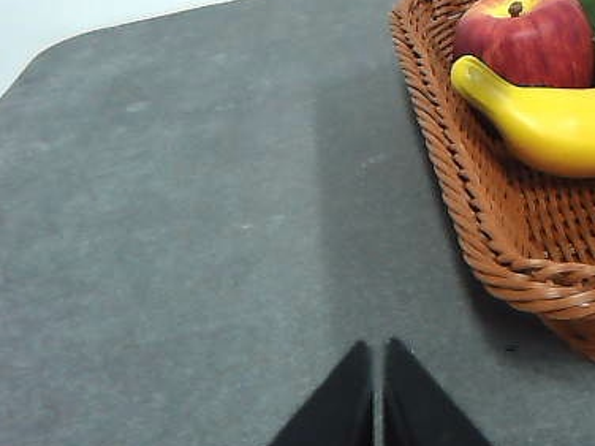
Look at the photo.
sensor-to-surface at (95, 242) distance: 16.0 inches
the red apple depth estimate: 12.6 inches
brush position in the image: not in frame
